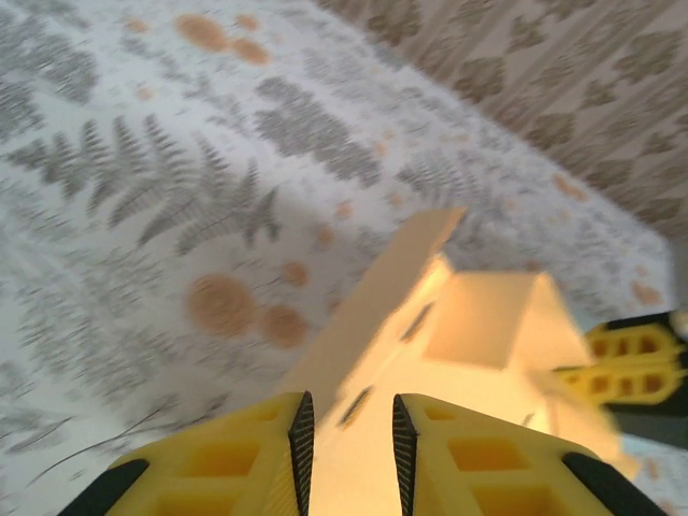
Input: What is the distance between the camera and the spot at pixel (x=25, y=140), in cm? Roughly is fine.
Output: Roughly 23 cm.
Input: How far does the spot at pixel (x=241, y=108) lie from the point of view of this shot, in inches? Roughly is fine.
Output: I'd estimate 13 in.
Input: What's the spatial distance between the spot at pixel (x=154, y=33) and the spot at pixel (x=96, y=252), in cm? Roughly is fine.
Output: Straight line: 19 cm.
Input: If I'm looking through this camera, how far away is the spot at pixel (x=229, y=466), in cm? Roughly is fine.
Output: Around 7 cm.
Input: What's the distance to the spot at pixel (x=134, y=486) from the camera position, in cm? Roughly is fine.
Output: About 6 cm.
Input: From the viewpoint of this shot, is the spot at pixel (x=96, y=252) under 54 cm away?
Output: yep
